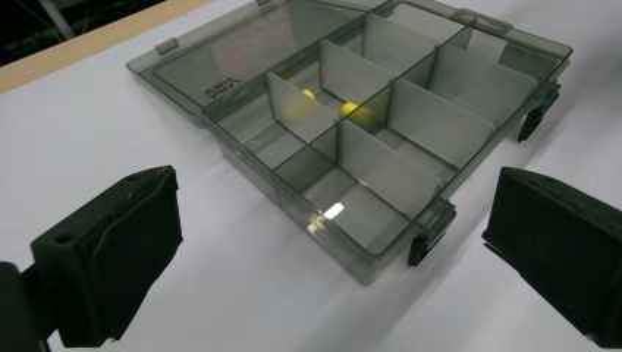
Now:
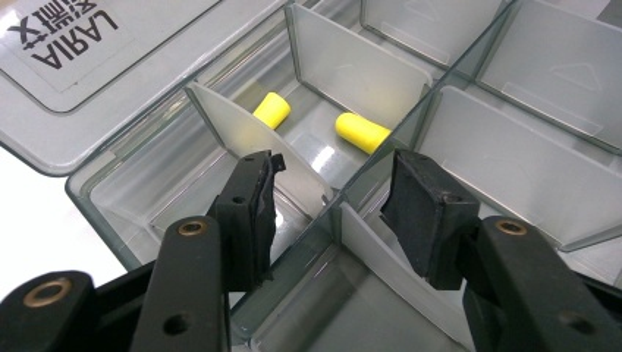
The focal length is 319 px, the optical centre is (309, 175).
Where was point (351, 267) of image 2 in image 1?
[346, 182]
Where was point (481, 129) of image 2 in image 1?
[418, 103]
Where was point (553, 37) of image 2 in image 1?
[461, 65]
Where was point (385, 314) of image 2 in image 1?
[364, 204]
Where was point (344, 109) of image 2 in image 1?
[346, 102]
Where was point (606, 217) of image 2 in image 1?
[476, 143]
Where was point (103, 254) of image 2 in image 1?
[196, 172]
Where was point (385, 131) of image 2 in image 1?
[370, 112]
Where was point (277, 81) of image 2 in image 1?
[308, 86]
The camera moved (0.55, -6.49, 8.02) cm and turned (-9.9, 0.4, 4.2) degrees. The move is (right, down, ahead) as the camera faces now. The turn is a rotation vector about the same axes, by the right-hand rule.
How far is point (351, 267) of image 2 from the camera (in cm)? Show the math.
In image 1: (346, 182)
Lens distortion: small
Corrected for the turn = (346, 182) rotated by (9.9, -0.4, -4.2) degrees = (343, 124)
Disparity in y = 124 − 267 = -143 px
Pixels from centre = 124 − 175 = -51 px
Depth = (focal length × move down − pixels from centre × move ahead) / disparity = (319 × (-6.49) − (-51) × 8.02) / (-143) = (-2070.31 − (-409.02)) / (-143) = -1661.29 / (-143) = 11.6 cm
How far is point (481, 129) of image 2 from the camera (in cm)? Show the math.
In image 1: (418, 103)
Lens distortion: small
Corrected for the turn = (418, 103) rotated by (9.9, -0.4, -4.2) degrees = (414, 34)
Disparity in y = 34 − 129 = -95 px
Pixels from centre = 34 − 175 = -141 px
Depth = (focal length × move down − pixels from centre × move ahead) / disparity = (319 × (-6.49) − (-141) × 8.02) / (-95) = (-2070.31 − (-1130.82)) / (-95) = -939.49 / (-95) = 9.9 cm
